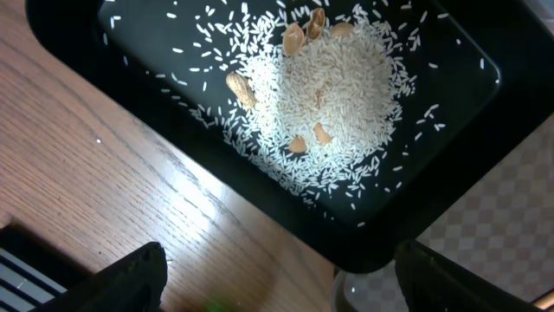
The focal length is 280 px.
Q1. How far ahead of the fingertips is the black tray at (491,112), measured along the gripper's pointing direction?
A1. 12.3 centimeters

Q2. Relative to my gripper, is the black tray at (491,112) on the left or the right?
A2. right

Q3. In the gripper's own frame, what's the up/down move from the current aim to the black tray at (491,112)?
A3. up 1.3 centimeters

